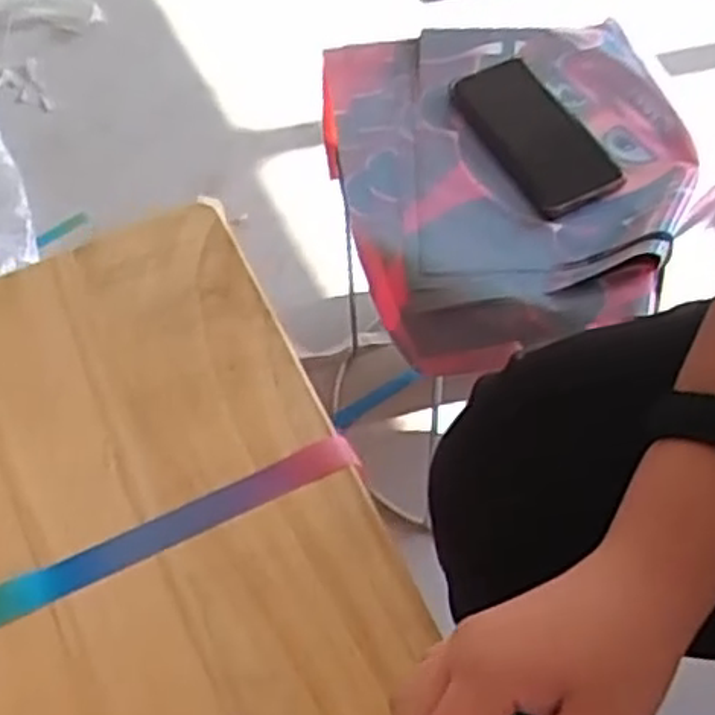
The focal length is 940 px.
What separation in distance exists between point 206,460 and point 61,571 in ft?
0.322

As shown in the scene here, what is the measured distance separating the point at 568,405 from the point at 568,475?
42mm

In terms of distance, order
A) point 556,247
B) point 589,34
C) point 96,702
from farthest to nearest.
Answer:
point 589,34 → point 556,247 → point 96,702

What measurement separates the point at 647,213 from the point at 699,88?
78.2cm

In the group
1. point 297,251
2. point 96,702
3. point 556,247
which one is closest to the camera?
point 96,702

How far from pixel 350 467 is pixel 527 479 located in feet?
0.352

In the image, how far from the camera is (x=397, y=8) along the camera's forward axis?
160.8 centimetres

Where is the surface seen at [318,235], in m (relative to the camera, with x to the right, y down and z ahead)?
(-0.051, -0.161, 1.246)

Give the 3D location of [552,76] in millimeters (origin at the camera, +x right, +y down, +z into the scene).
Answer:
(167, -239, 802)

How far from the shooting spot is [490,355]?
73.5 cm

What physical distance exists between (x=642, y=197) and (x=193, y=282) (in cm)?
35.9

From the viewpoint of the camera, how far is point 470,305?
27.38 inches

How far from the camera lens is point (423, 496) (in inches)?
42.20

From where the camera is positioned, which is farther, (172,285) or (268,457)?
(172,285)

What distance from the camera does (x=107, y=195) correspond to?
135.3 centimetres

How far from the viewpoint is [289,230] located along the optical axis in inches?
49.28

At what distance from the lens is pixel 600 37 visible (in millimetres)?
833

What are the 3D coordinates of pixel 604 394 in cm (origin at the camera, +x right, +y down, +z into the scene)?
(14.1, 2.1, 52.9)

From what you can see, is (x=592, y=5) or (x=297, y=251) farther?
(x=592, y=5)

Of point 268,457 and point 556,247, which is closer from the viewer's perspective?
point 268,457

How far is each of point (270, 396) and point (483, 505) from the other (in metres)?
0.143

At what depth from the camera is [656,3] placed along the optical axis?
1.769m

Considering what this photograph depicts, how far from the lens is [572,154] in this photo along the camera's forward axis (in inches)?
29.74
